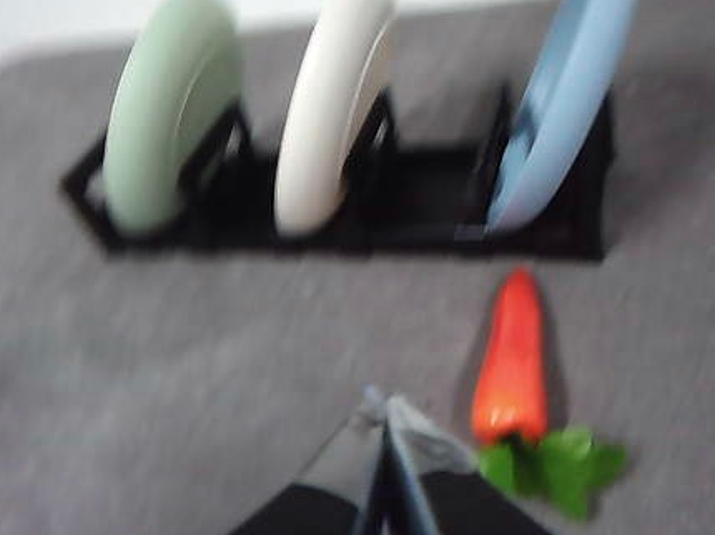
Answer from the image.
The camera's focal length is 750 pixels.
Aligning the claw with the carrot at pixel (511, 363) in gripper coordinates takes 0.067 meters right and 0.120 meters down.
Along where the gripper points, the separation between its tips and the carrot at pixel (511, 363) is 0.241 meters.
